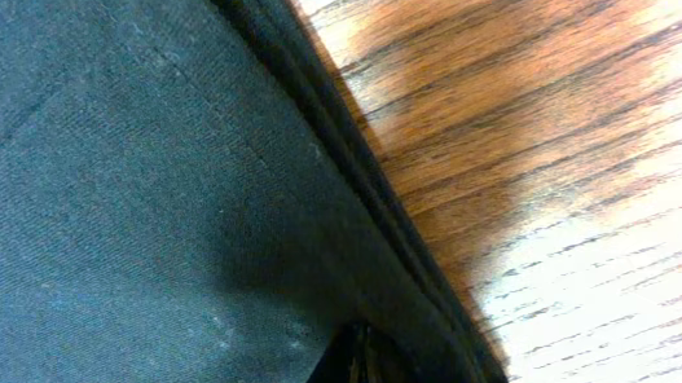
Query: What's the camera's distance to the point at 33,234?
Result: Maybe 9.6 cm.
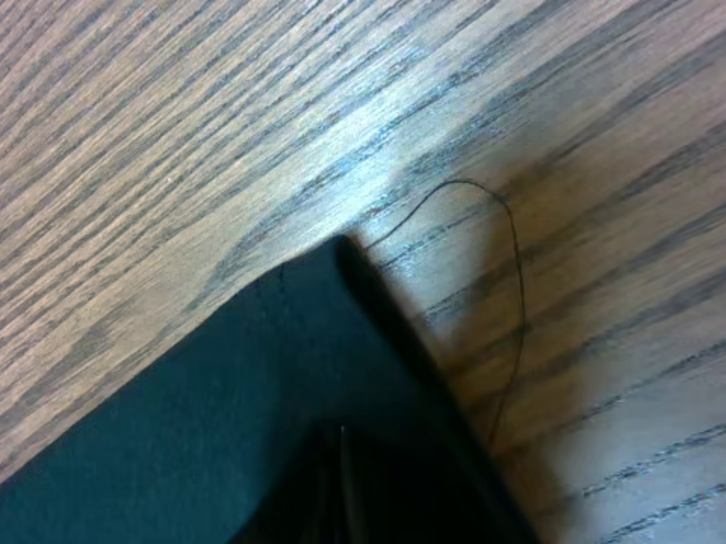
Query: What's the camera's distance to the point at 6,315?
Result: Maybe 11.4 cm.
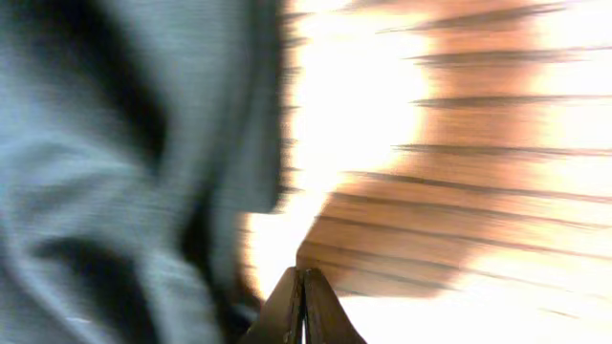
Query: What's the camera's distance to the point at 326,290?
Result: Maybe 7.5 cm.
